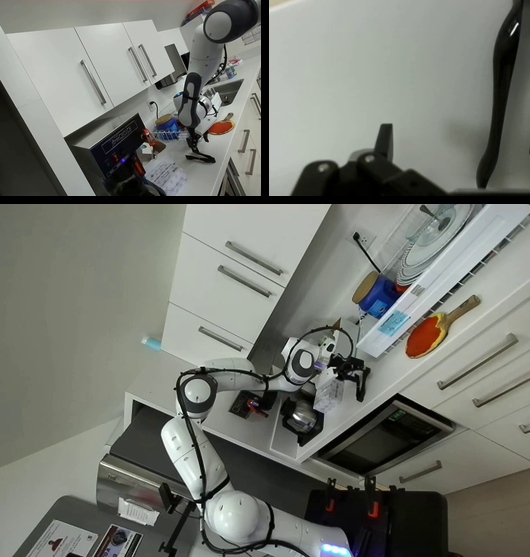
Q: Find the depth of the white counter near <384, 69>.
A: The depth is 185 millimetres.
Q: Estimate the camera's range to the point at <462, 122>.
A: Roughly 199 millimetres from the viewpoint.
Q: What distance separates the point at <358, 9> from the camera?
A: The camera is 169 millimetres from the point at <358, 9>.
Q: How far away does the point at <427, 58> sit from the point where this was shot?
A: Around 179 millimetres.
Q: What is the distance between the white counter near <384, 69> and the point at <393, 80>, measured point to point?
A: Straight line: 11 millimetres.
